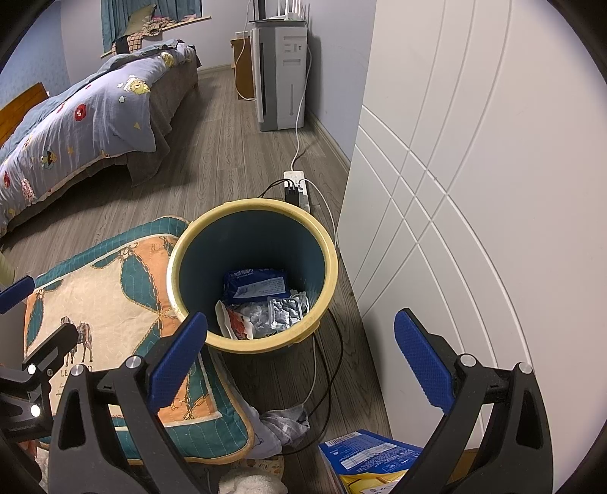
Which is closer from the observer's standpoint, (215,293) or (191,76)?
(215,293)

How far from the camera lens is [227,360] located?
1.562ft

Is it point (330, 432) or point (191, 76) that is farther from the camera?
point (191, 76)

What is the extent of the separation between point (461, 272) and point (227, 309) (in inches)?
16.10

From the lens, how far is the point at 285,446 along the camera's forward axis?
35.6 cm

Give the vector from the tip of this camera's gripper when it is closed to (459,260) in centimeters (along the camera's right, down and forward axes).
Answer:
(17.2, -2.4, 8.1)

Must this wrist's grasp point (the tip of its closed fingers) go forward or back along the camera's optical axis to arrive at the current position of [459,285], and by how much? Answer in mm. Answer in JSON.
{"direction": "forward", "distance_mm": 83}

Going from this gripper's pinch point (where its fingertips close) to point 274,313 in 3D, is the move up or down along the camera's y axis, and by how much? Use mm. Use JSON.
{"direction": "down", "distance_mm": 88}

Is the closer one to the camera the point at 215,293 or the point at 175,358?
the point at 175,358

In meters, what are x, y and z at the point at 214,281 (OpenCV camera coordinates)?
(-0.178, 0.069, 0.458)

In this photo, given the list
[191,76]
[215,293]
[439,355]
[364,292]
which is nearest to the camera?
[439,355]

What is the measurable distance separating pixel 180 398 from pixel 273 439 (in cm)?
16.2

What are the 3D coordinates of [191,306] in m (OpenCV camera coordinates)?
(-0.173, 0.091, 0.334)

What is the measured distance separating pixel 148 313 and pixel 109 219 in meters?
0.752

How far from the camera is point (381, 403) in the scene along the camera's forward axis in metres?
0.424

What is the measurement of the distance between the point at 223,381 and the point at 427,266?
0.336 meters

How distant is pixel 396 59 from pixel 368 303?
46.1 centimetres

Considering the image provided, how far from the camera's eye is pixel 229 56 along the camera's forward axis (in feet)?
7.398

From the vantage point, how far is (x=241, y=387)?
44.0cm

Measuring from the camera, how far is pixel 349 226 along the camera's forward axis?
1.788 feet

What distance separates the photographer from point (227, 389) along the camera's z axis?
291 millimetres

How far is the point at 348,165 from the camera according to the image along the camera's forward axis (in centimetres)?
80.7

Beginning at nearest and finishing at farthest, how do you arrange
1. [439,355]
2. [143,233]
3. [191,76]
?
[439,355]
[143,233]
[191,76]

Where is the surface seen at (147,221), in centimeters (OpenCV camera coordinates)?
(-56.6, -9.9, 72.7)

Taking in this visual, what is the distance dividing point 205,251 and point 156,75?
1023mm

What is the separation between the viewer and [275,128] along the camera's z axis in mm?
1100

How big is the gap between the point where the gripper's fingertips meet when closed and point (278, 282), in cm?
36.7
